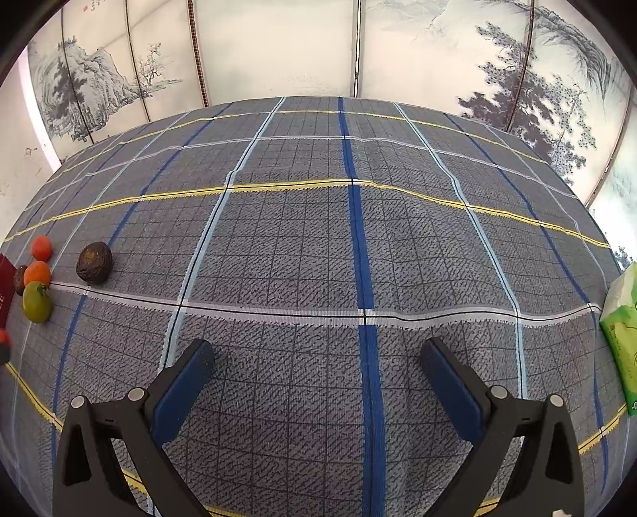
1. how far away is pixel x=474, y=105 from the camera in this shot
48.9 cm
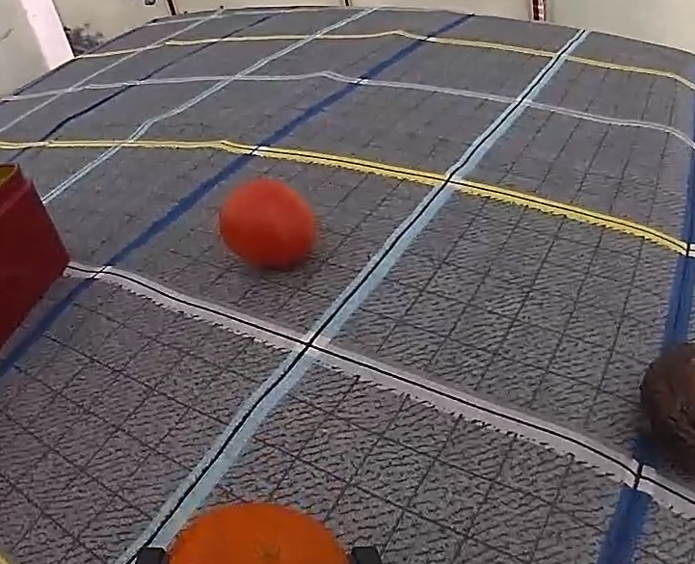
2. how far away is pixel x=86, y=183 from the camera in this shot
30.9 cm
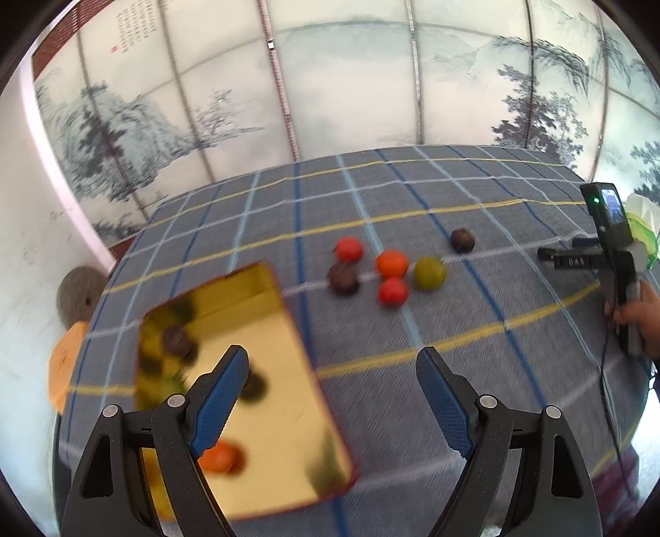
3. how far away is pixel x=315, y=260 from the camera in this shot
33.4 cm
